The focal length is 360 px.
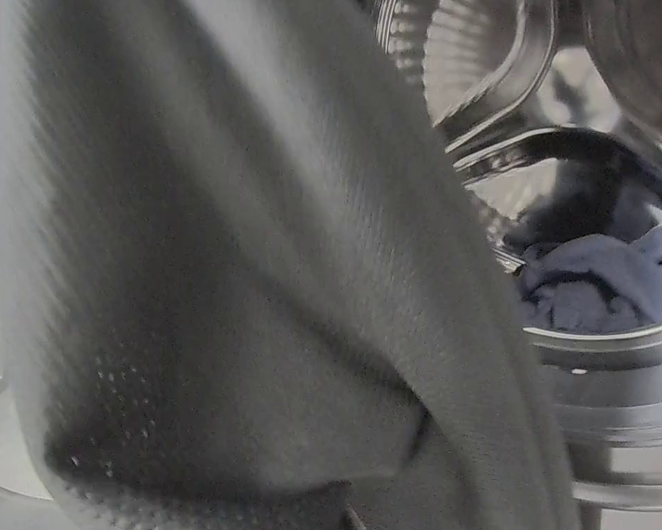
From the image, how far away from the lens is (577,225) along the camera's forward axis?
0.45 meters

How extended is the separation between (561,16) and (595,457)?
0.40 m

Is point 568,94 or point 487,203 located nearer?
point 568,94

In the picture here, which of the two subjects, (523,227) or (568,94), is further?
(523,227)

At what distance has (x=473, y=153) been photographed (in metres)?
0.44

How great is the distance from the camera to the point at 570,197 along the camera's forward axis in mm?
437

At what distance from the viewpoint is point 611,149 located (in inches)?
13.62

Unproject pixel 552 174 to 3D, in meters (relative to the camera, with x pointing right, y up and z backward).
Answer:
(0.284, 0.117, -0.427)

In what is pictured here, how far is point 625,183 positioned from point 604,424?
0.33 meters

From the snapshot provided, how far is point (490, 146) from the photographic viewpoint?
42.4 cm

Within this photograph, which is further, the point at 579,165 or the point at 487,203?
the point at 487,203

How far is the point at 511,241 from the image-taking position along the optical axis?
510 mm

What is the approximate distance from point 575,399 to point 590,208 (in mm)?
329

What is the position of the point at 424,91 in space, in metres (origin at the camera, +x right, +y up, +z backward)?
(0.123, 0.224, -0.443)

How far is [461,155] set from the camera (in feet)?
1.49

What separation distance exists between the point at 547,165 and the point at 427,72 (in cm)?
18.8

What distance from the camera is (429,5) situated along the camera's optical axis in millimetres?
377
